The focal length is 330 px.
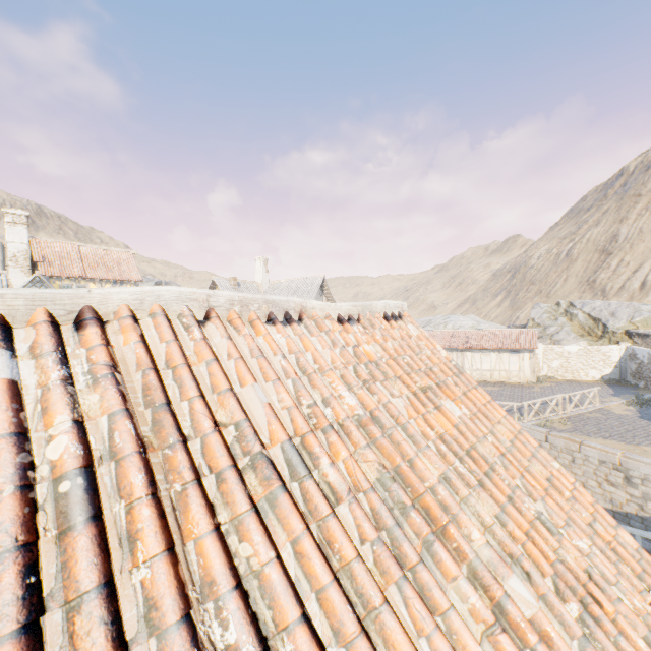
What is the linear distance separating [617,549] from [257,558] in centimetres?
337

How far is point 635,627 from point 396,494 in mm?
2026

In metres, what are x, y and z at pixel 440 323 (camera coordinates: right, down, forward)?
(16.06, -0.21, 45.28)

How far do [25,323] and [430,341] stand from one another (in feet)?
13.1

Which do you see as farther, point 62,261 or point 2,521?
point 62,261

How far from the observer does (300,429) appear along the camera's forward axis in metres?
2.01

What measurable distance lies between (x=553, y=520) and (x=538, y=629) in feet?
3.56

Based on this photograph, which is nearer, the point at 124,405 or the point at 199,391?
the point at 124,405

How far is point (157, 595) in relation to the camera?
1120 mm

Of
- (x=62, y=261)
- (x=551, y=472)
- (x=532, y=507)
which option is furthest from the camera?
(x=62, y=261)

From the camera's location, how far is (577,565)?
2.38 metres

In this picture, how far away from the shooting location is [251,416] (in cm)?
194

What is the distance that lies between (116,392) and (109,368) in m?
0.15

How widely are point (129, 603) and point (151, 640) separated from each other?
0.13 metres

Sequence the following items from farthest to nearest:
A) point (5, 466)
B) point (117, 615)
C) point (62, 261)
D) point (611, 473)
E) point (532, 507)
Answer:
point (62, 261), point (611, 473), point (532, 507), point (5, 466), point (117, 615)

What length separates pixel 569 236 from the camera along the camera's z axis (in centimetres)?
7138

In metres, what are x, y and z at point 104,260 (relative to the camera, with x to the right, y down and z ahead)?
(-18.65, -5.44, 27.44)

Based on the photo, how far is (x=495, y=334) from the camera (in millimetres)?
30500

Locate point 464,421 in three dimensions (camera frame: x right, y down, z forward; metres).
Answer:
(1.36, 0.94, 3.18)

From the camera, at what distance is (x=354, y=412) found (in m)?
2.43

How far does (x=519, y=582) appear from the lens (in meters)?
2.01

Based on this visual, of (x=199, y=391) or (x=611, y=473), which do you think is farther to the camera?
(x=611, y=473)

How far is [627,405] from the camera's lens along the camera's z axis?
65.5ft
